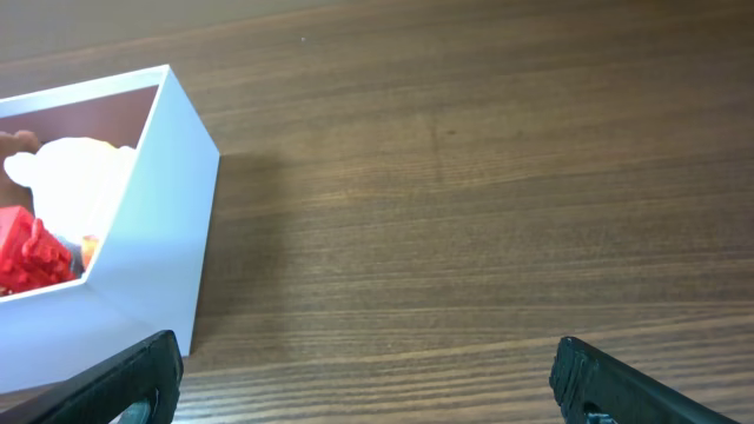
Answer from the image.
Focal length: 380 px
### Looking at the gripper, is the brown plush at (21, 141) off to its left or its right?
Left.

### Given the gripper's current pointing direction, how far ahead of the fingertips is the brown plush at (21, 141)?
205 mm.

